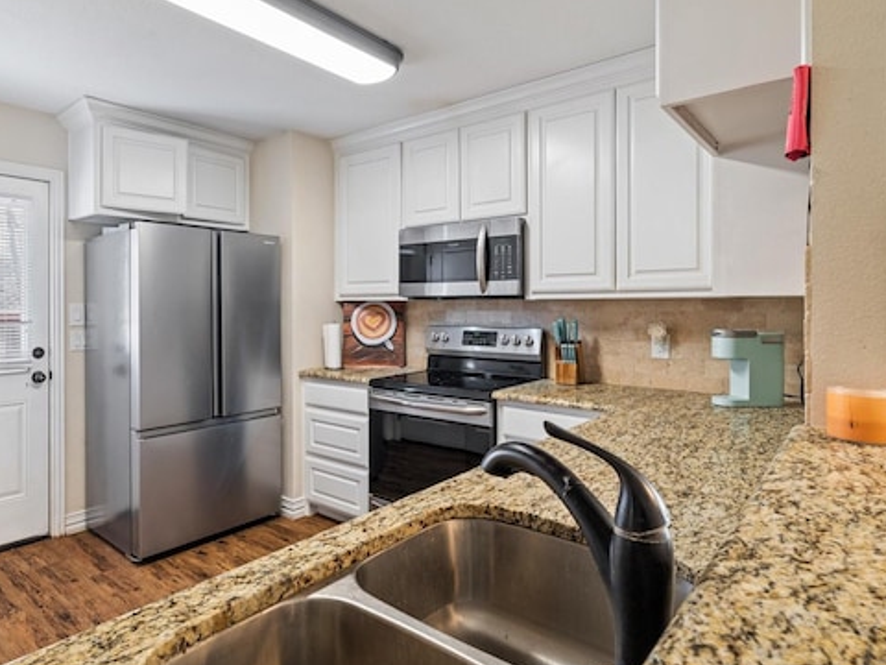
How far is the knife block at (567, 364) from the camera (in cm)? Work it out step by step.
Edge pixels: (567, 342), (566, 386)
Actual size ≈ 21.3 cm
Apparent size = √((567 − 566)² + (386 − 342)²) = 44 px
Focal length ≈ 560 px
Depth = focal length × actual size / apparent size = 560 × 21.3 / 44 = 271.1 cm
